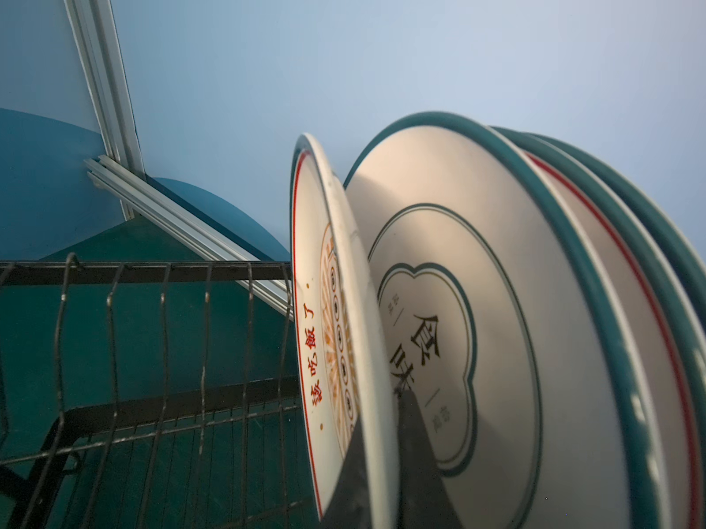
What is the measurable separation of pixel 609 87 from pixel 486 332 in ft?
0.67

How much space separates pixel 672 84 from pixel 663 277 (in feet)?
0.66

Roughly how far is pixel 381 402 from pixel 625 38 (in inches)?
10.03

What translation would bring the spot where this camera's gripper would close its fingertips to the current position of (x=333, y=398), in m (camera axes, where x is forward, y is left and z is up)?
(0.077, 0.017, -0.026)

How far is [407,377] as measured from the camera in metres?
0.15

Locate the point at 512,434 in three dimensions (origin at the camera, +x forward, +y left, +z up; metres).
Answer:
(0.093, -0.050, -0.049)

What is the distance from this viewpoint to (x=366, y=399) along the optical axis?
67 mm

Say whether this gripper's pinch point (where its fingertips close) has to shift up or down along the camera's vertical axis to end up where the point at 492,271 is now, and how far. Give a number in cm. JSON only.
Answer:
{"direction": "up", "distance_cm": 4.1}

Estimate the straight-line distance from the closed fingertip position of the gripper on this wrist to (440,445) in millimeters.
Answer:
51

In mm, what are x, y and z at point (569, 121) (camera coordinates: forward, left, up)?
(202, -162, 100)

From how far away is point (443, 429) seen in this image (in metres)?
0.13

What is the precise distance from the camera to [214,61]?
0.34m

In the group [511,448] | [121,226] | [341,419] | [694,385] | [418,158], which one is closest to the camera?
[694,385]

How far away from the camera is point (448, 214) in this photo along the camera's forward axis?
4.34 inches

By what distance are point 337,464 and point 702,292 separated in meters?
0.17

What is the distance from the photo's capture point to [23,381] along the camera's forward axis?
366mm

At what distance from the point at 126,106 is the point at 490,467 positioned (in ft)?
1.97

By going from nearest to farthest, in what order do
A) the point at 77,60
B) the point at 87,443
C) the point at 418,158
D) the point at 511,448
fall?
the point at 511,448 → the point at 418,158 → the point at 87,443 → the point at 77,60

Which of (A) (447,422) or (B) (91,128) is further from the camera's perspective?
(B) (91,128)

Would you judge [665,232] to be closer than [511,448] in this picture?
Yes

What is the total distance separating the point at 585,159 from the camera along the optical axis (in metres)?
0.09

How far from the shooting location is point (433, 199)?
0.382ft

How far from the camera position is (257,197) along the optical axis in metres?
0.42

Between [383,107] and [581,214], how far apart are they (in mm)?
234

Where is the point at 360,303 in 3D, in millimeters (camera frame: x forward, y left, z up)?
(74, -2, -9)

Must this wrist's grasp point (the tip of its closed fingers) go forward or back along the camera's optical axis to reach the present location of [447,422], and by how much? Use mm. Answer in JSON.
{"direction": "forward", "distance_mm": 26}

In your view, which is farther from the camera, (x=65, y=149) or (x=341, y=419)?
(x=65, y=149)
